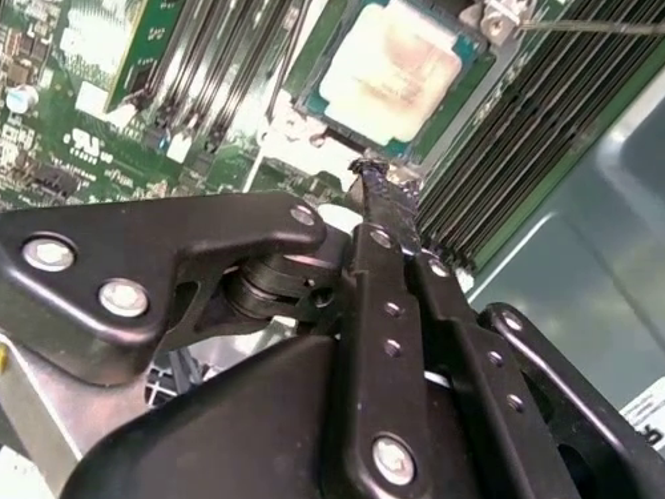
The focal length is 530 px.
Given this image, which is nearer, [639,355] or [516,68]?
[639,355]

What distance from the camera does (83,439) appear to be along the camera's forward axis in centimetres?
6.3

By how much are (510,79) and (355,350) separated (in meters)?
0.162

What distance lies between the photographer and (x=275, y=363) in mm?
78

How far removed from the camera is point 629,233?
18.5cm

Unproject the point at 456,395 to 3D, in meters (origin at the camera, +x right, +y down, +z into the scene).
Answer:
(0.021, 0.025, 0.091)

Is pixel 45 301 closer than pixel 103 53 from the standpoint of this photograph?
Yes

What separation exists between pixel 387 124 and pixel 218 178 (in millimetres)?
76

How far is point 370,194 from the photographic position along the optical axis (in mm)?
153

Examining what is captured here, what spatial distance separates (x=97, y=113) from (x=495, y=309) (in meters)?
0.174

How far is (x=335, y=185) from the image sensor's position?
0.230 metres

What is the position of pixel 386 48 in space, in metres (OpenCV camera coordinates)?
(0.020, -0.073, 0.190)

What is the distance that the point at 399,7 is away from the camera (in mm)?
183

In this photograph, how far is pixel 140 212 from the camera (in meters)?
0.088

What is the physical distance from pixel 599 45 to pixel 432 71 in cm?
6.3

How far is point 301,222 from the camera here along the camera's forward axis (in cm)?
11.1

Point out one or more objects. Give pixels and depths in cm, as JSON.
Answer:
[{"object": "cpu", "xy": [387, 51], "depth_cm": 19.1}, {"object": "thin metal lever", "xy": [603, 27], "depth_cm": 14.9}]

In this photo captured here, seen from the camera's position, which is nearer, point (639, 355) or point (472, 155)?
point (639, 355)
